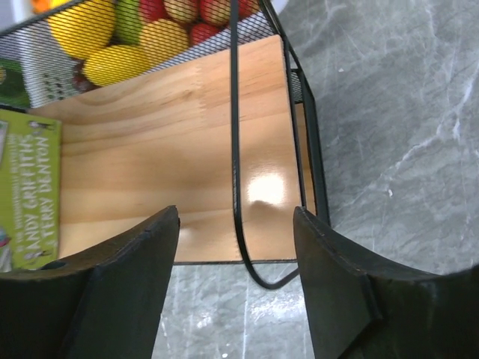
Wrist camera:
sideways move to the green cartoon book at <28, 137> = 172 millimeters to the left
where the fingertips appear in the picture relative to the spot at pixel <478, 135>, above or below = below
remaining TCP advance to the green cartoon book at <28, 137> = 94 millimeters
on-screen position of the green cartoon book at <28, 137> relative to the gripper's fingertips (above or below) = above
